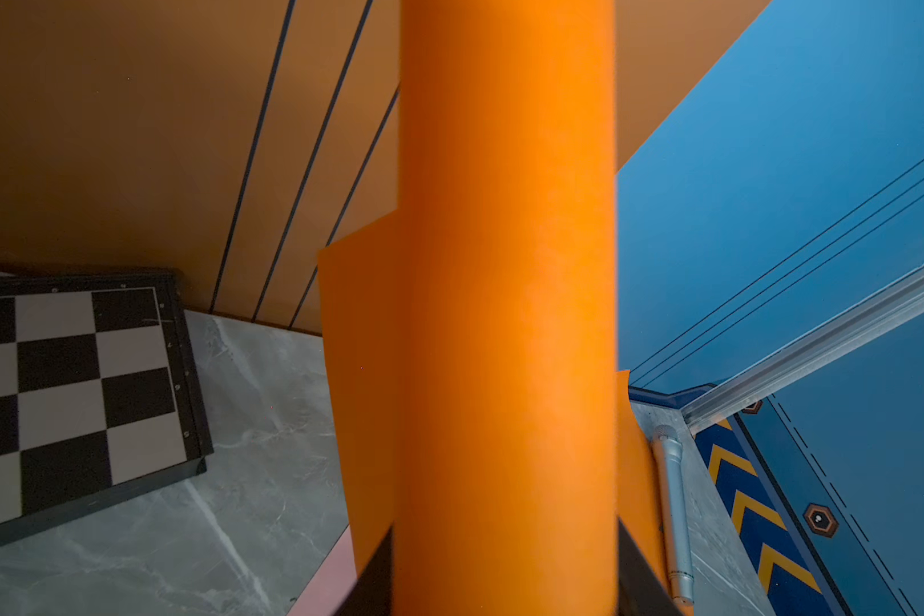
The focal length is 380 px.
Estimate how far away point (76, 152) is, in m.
0.259
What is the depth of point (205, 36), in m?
0.229
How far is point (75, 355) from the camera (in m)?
0.262
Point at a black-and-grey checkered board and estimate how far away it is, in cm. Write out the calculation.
Location: (81, 421)
Edge pixels: (84, 279), (88, 495)
Size in the image = √((88 - 84)² + (495 - 279)²) = 216 px
Actual size ≈ 15.2 cm
Depth = focal length × actual size / size in the image = 380 × 15.2 / 216 = 26.7 cm
